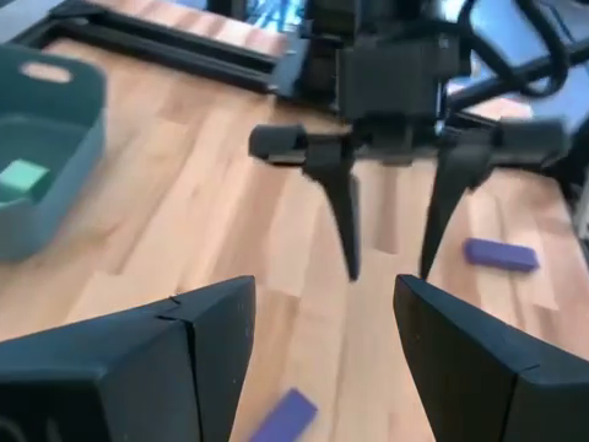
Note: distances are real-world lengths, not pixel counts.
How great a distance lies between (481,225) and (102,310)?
40.9cm

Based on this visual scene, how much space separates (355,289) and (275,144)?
18.1 centimetres

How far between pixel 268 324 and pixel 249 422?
0.257 ft

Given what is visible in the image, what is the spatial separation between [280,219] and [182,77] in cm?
26.9

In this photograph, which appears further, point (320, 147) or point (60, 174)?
point (60, 174)

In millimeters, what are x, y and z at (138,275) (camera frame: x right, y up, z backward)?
(-135, -47, -340)

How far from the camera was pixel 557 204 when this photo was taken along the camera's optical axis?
20.67 inches

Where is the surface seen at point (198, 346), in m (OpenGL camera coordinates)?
(-0.016, -0.021, -0.066)

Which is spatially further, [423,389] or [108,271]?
[108,271]

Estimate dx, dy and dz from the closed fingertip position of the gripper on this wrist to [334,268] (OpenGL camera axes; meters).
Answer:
(0.030, -0.026, -0.277)

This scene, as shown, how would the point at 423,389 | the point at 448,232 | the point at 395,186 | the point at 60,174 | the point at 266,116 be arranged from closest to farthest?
the point at 423,389 → the point at 60,174 → the point at 448,232 → the point at 395,186 → the point at 266,116

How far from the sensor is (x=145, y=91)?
506 mm

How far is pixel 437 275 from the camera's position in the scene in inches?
16.01

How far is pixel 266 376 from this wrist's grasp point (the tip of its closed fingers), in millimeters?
224

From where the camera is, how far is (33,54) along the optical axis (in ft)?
1.271

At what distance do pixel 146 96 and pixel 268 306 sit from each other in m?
0.322

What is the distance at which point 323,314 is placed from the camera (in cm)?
35.2

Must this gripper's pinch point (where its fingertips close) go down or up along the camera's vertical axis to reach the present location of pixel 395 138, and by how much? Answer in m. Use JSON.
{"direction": "up", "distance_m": 0.069}

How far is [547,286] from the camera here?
0.427 metres

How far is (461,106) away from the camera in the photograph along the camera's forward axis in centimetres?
52.4

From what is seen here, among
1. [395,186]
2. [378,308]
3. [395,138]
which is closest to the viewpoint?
[395,138]

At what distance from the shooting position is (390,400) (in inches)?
12.40

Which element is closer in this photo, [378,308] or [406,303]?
[406,303]

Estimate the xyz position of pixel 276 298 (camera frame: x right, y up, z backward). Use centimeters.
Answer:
(-1.6, -6.9, -35.3)

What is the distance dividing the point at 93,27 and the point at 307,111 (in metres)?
0.322

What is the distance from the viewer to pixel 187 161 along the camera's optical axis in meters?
0.440

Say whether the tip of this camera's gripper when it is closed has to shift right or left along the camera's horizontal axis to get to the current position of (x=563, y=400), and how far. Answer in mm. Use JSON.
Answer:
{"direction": "right", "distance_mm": 25}
